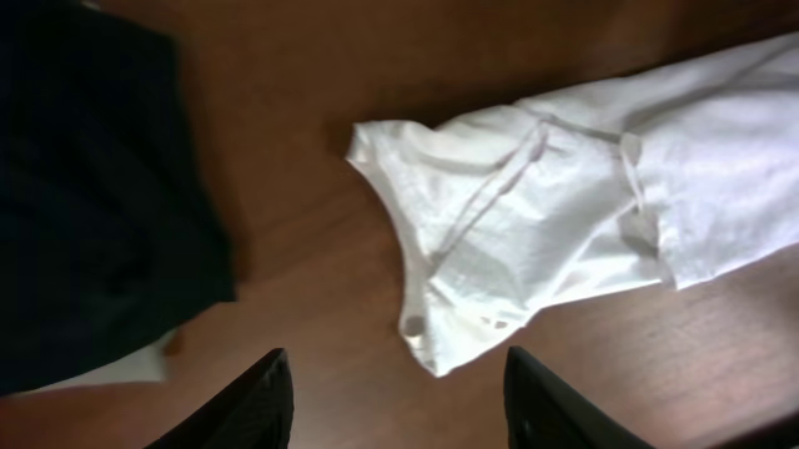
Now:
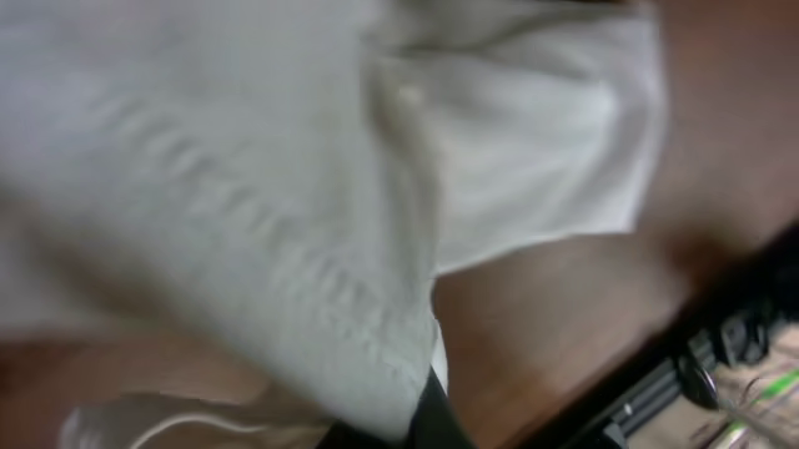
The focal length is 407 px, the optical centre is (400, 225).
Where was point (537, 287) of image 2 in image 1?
[666, 307]
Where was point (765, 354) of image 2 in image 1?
out of view
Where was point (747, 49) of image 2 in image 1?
out of view
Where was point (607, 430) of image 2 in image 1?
out of view
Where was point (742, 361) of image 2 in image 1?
out of view
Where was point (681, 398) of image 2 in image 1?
out of view
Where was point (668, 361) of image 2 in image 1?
out of view
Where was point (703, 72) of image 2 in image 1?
out of view
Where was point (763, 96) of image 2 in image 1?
out of view
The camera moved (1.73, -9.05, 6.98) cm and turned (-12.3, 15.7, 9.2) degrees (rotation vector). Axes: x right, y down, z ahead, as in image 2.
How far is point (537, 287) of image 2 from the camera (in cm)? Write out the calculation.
In image 1: (666, 307)
Lens distortion: small
Corrected for the turn = (666, 307) rotated by (12.3, -15.7, -9.2) degrees = (528, 184)
Parallax in y = 184 - 287 = -103 px
Pixels from centre = 184 - 225 = -41 px
Depth = (focal length * move down - pixels from centre * move ahead) / parallax = (407 * (-9.05) - (-41) * 6.98) / (-103) = (-3683.35 - (-286.18)) / (-103) = -3397.17 / (-103) = 33.0 cm
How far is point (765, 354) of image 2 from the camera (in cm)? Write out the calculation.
In image 1: out of view, so can't triangulate
Depth ≈ 39.5 cm
